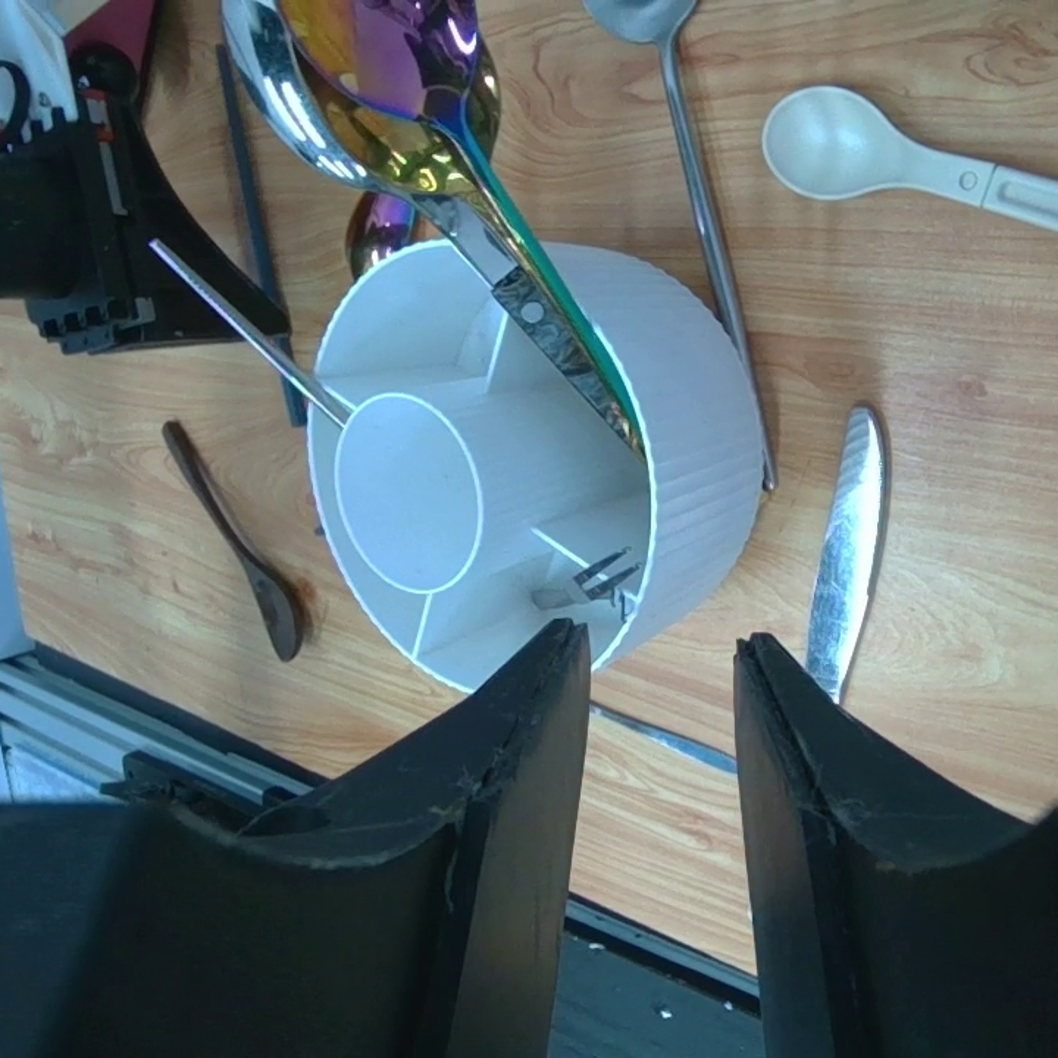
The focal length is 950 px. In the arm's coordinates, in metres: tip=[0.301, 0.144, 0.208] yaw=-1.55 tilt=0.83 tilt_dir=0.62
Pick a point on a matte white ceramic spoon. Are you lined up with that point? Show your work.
Matte white ceramic spoon: pixel (970, 178)
Spot straight below the gripper: (978, 460)
Gap right in the picture ≈ -0.003 m
Gap up in the picture ≈ 0.087 m
Picture right, in the arm's axes = (cos(yaw), sin(yaw)) = (cos(-1.55), sin(-1.55)) = (0.021, -1.000)
Picture up, in the arm's axes = (-sin(yaw), cos(yaw)) = (1.000, 0.021)
Move = gap right × picture right + gap up × picture up = -0.003 × (0.021, -1.000) + 0.087 × (1.000, 0.021) = (0.087, 0.005) m
Target = tip + move = (0.301, 0.144) + (0.087, 0.005) = (0.388, 0.149) m
Distance to move = √(0.087² + 0.005²) = 0.087 m
Lined up (within 0.02 m)? 0.087 ≥ 0.02, so no
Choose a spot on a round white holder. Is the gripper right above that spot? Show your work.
Round white holder: pixel (694, 473)
Spot straight below the gripper: (978, 460)
Gap right in the picture ≈ -0.065 m
Gap up in the picture ≈ 0.001 m
Picture right, in the arm's axes = (cos(yaw), sin(yaw)) = (cos(-1.55), sin(-1.55)) = (0.021, -1.000)
Picture up, in the arm's axes = (-sin(yaw), cos(yaw)) = (1.000, 0.021)
Move = gap right × picture right + gap up × picture up = -0.065 × (0.021, -1.000) + 0.001 × (1.000, 0.021) = (0.000, 0.065) m
Target = tip + move = (0.301, 0.144) + (0.000, 0.065) = (0.301, 0.209) m
Distance to move = √(0.000² + 0.065²) = 0.065 m
Lined up (within 0.02 m)? 0.065 ≥ 0.02, so no
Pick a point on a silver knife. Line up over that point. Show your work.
Silver knife: pixel (845, 551)
Spot straight below the gripper: (978, 460)
Gap right in the picture ≈ -0.044 m
Gap up in the picture ≈ -0.036 m
Picture right, in the arm's axes = (cos(yaw), sin(yaw)) = (cos(-1.55), sin(-1.55)) = (0.021, -1.000)
Picture up, in the arm's axes = (-sin(yaw), cos(yaw)) = (1.000, 0.021)
Move = gap right × picture right + gap up × picture up = -0.044 × (0.021, -1.000) + (-0.036) × (1.000, 0.021) = (-0.037, 0.043) m
Target = tip + move = (0.301, 0.144) + (-0.037, 0.043) = (0.264, 0.187) m
Distance to move = √((-0.037)² + 0.043²) = 0.057 m
Lined up to begin with (within 0.02 m)? 0.057 ≥ 0.02, so no
